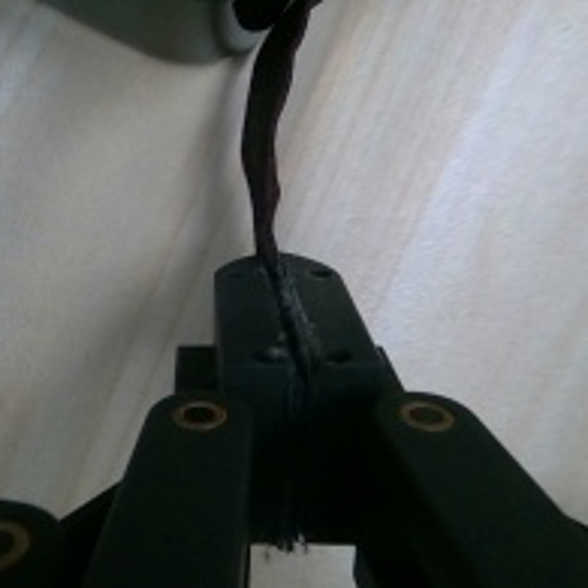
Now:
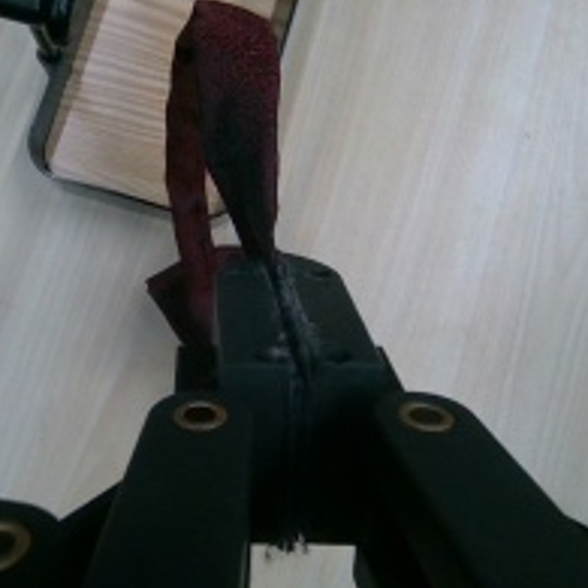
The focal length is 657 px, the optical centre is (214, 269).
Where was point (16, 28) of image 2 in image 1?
out of view
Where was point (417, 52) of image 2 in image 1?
out of view
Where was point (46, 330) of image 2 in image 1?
out of view
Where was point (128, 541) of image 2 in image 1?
on the gripper
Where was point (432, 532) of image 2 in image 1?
on the gripper
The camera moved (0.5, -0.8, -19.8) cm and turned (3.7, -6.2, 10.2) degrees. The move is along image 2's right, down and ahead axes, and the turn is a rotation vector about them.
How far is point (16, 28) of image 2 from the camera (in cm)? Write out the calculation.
Same point in image 1: out of view, so can't triangulate
Depth by eye ≈ 32.8 cm
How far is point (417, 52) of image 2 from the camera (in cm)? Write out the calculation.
Same point in image 1: out of view, so can't triangulate
Depth by eye ≈ 32.7 cm
